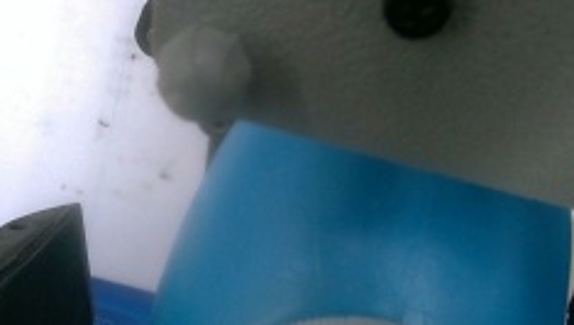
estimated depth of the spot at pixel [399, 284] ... 73mm
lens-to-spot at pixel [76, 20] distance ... 330mm
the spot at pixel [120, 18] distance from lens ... 330mm
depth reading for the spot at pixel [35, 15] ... 330mm
